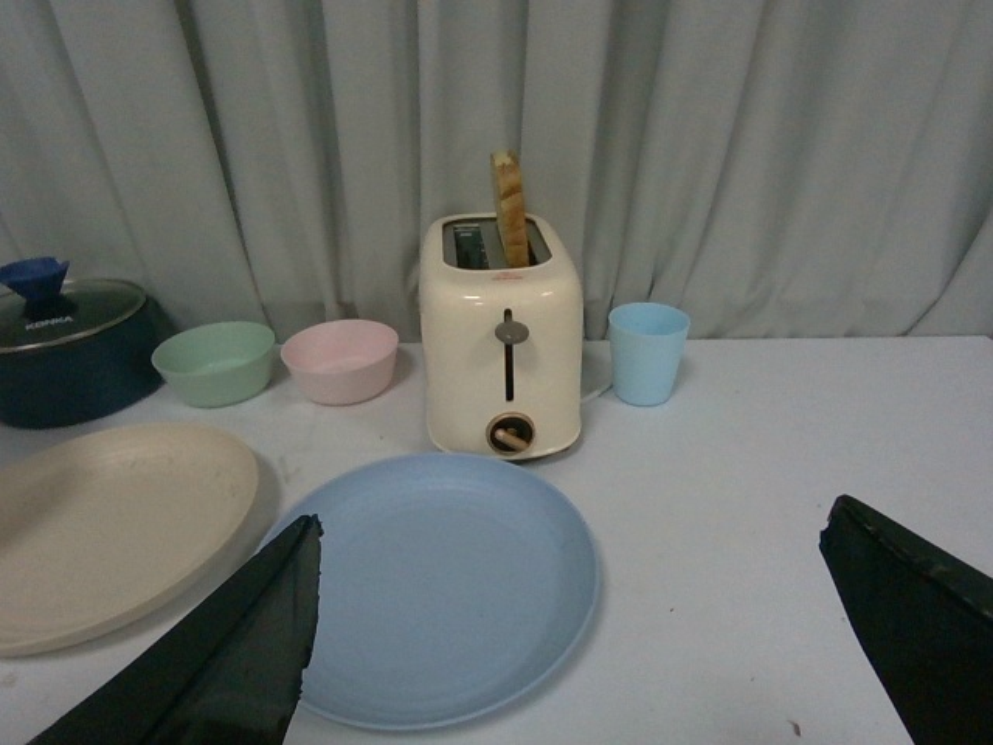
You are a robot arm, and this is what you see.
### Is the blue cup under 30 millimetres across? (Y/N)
N

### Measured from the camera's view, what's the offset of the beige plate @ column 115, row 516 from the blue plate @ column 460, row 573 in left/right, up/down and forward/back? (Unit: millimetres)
277 left / 26 up / 59 forward

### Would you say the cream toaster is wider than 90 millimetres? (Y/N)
Y

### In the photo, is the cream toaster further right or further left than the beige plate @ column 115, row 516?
right

